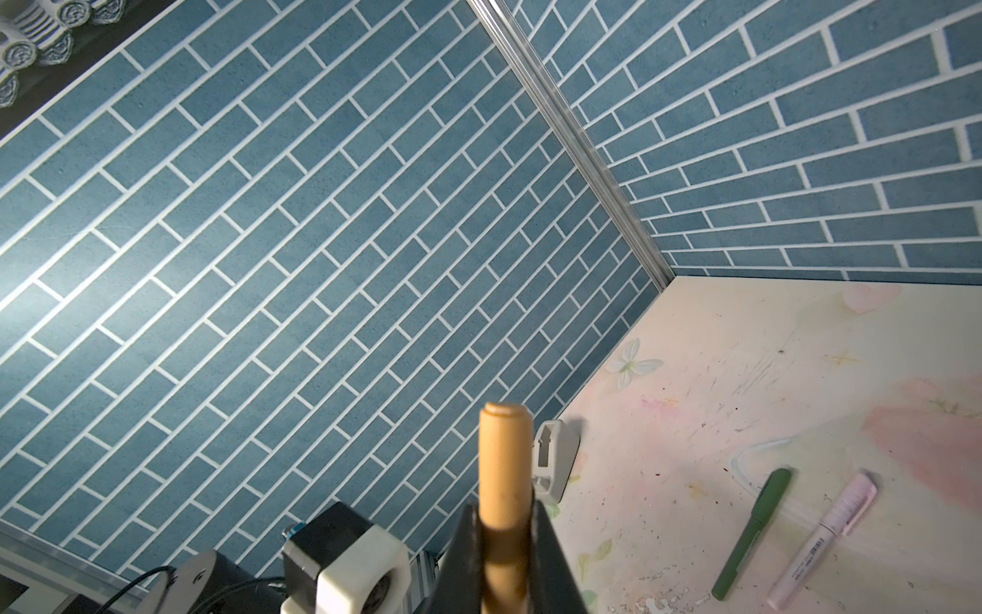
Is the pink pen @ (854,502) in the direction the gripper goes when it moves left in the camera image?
no

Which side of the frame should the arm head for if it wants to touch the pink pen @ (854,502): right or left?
right

